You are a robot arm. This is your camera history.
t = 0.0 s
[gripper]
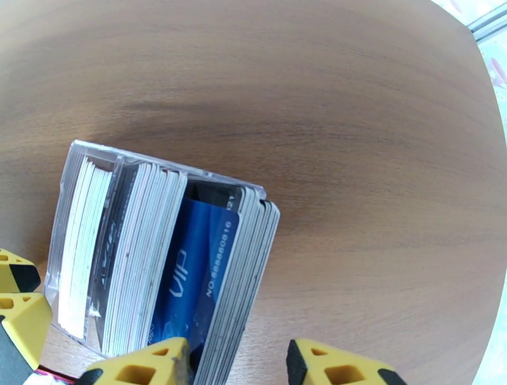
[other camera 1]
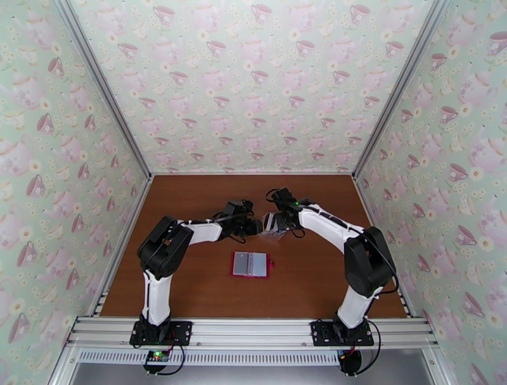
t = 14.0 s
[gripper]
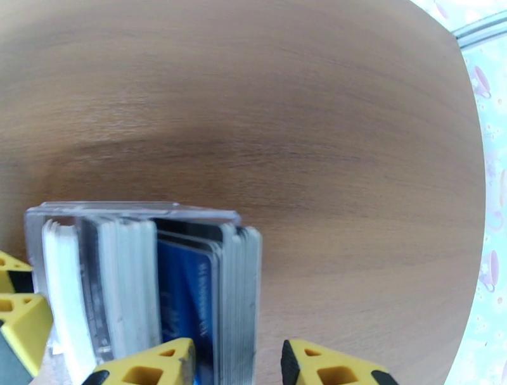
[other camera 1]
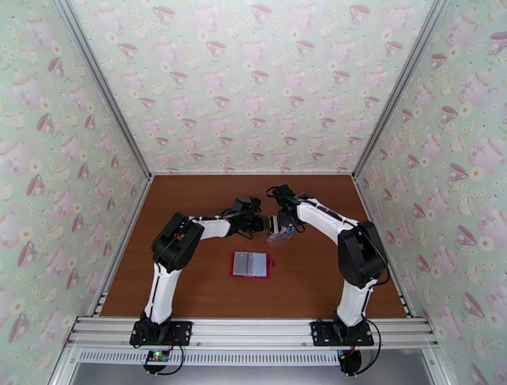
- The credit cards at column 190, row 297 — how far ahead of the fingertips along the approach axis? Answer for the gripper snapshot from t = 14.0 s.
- 0.7 cm from the fingertips.
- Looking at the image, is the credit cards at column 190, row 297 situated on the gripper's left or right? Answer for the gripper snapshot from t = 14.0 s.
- Easy: left.
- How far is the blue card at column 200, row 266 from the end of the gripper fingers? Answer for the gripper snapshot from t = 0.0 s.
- 3.5 cm away.
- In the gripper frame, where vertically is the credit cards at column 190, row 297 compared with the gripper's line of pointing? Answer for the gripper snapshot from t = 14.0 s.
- I'd say 1.6 cm up.
